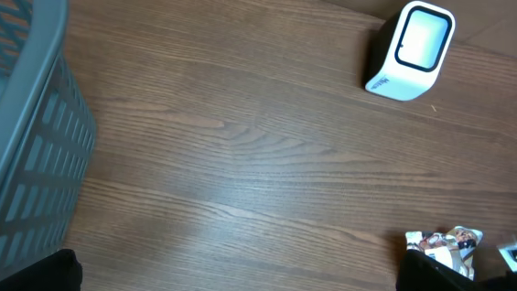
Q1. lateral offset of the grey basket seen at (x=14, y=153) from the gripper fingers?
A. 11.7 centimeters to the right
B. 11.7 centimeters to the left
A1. B.

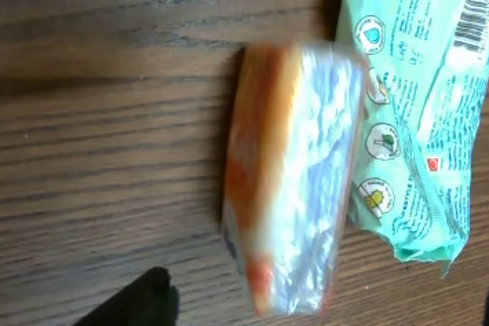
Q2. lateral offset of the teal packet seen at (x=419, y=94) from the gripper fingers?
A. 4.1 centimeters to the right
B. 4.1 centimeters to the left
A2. A.

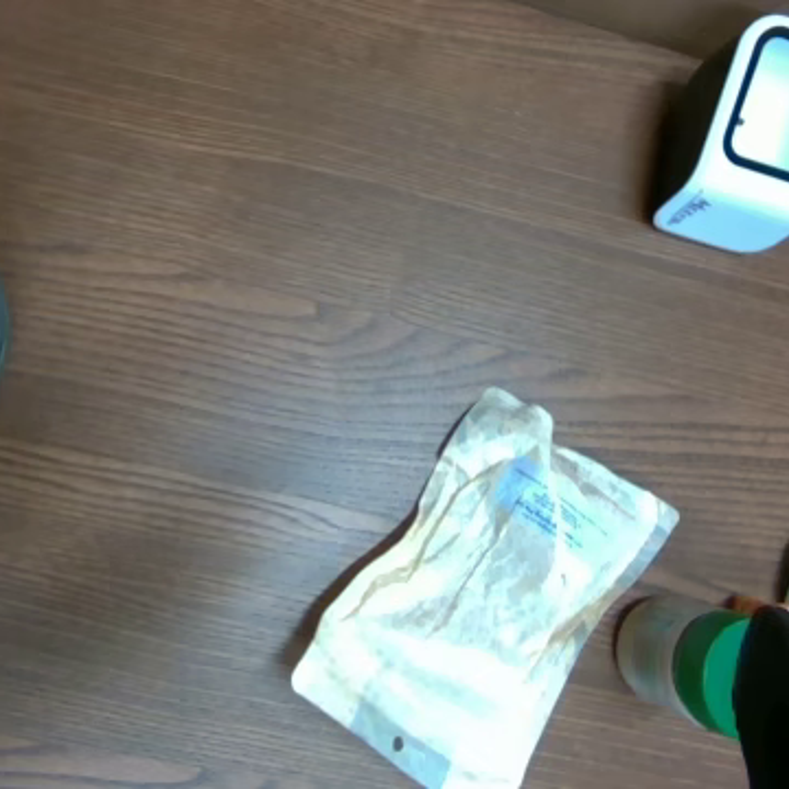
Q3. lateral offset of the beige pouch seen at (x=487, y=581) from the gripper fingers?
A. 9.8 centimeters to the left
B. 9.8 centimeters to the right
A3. B.

